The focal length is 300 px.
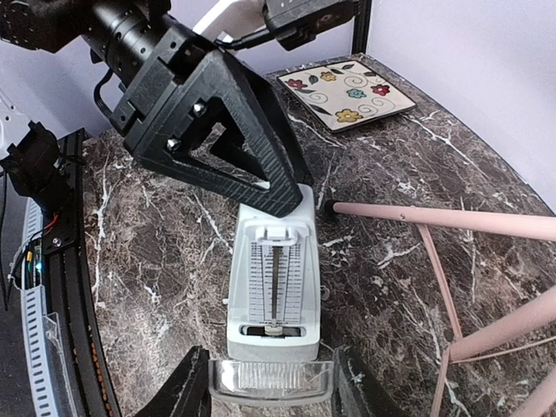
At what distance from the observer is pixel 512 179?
16.07 inches

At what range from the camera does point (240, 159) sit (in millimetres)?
201

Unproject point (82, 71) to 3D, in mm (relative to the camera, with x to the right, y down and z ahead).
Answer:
(-369, -271, 466)

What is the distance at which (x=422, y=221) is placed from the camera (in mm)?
213

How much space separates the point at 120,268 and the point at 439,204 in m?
0.45

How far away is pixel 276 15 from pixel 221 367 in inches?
6.29

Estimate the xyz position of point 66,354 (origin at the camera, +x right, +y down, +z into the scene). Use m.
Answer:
(-0.250, 0.179, 0.277)

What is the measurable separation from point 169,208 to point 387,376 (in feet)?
1.14

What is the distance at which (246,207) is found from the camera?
0.16 meters

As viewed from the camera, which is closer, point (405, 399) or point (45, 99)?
point (405, 399)

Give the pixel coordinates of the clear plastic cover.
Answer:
[270,380]

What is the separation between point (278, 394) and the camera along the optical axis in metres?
0.07

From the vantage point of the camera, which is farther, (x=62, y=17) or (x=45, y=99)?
(x=45, y=99)

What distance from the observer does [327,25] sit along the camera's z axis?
147mm

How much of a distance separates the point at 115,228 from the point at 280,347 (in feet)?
0.95

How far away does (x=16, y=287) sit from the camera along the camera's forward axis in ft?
1.06

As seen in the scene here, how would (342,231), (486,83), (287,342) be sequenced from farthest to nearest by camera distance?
(486,83) → (342,231) → (287,342)

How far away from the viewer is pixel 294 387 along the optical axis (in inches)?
2.86
